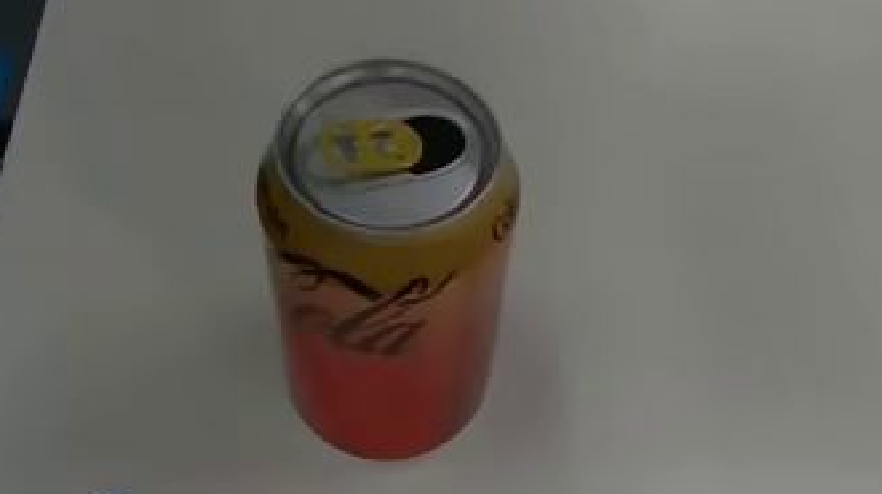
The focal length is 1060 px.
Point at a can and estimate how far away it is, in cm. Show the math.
Position in the image: (388, 225)
Edges: (268, 259), (506, 259)
Size in the image = 506 - 268 = 238 px
True size ≈ 5.8 cm
Depth = focal length * true size / size in the image = 1060 * 5.8 / 238 = 25.8 cm
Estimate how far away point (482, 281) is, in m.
0.260
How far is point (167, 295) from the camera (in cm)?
35.3
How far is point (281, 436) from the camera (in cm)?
32.8
